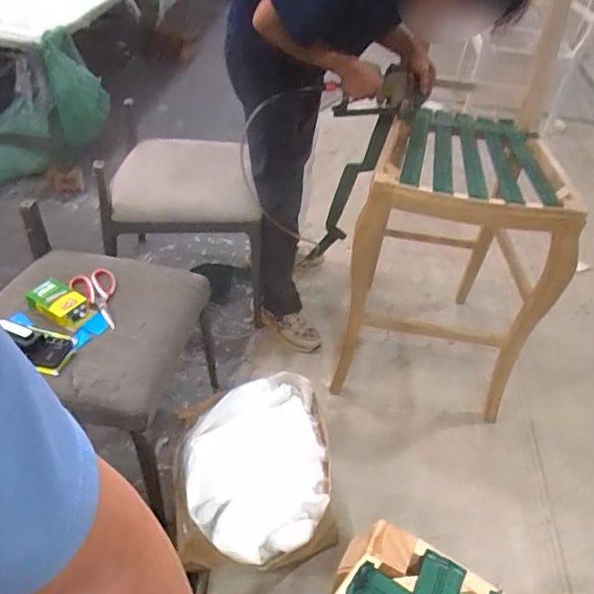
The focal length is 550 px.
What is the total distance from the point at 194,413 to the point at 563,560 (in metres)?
0.978

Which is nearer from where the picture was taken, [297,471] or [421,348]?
[297,471]

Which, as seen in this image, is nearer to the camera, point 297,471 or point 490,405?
point 297,471

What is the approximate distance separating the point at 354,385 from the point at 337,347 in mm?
315

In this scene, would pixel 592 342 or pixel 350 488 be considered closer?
pixel 350 488

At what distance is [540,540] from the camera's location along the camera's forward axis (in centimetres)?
137.9

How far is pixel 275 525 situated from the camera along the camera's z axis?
114.4 cm

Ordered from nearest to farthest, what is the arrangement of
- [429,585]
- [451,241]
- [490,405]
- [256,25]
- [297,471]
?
[429,585], [297,471], [256,25], [490,405], [451,241]

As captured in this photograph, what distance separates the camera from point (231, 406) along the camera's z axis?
1.327 metres

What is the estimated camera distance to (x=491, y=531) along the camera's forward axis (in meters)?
1.395

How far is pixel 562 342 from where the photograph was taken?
6.110ft

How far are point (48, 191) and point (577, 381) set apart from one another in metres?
2.209

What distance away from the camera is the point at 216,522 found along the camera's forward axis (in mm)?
1156

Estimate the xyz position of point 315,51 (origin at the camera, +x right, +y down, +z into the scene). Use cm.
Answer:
(4.5, -59.4, 132.4)

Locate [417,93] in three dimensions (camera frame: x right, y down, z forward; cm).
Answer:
(29.5, -49.7, 133.8)

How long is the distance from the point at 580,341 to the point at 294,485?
122.3 centimetres

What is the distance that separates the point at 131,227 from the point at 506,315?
1279 millimetres

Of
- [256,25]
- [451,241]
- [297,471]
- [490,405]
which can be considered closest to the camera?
[297,471]

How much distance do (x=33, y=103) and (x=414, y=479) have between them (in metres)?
2.005

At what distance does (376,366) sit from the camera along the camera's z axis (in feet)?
6.174

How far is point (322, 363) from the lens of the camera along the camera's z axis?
1708 mm

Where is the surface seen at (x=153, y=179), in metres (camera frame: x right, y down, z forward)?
(-0.443, -0.362, 1.692)

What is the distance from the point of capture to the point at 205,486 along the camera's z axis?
3.926 ft
